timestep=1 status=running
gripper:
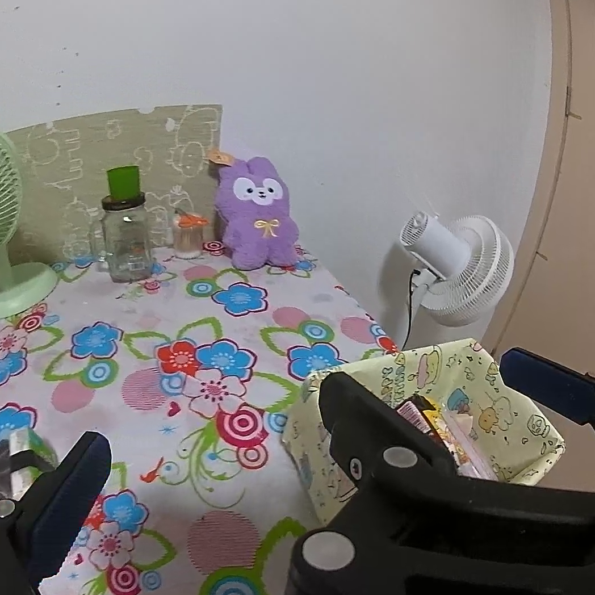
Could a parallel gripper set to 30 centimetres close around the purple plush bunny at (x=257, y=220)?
yep
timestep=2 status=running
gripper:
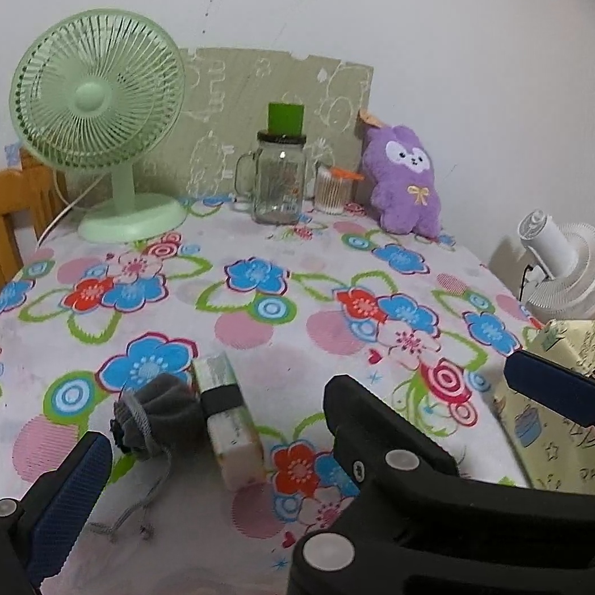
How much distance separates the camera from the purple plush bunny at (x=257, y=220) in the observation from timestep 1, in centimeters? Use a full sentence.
The camera is separated from the purple plush bunny at (x=257, y=220) in the observation from timestep 1 by 57.1 centimetres.
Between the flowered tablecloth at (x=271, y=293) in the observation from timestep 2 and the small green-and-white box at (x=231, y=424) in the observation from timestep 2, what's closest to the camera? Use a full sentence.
Comparing how far the flowered tablecloth at (x=271, y=293) in the observation from timestep 2 and the small green-and-white box at (x=231, y=424) in the observation from timestep 2 are from the camera, the nearer is the small green-and-white box.
